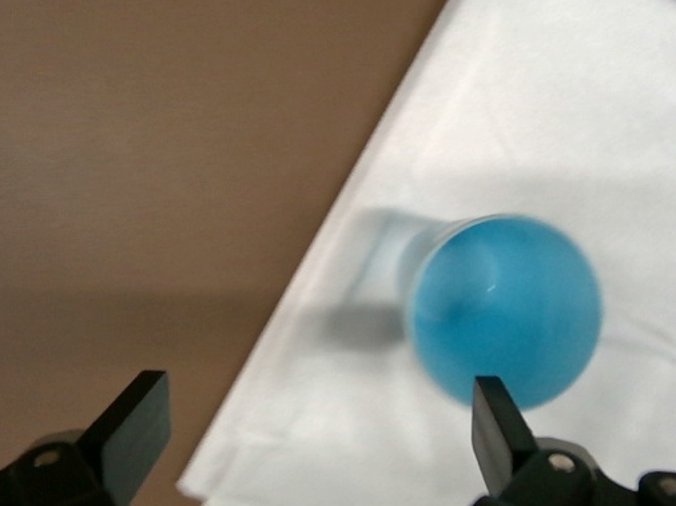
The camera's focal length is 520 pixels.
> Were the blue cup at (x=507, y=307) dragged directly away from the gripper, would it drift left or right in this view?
right
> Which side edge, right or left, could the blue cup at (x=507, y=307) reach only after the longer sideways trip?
left
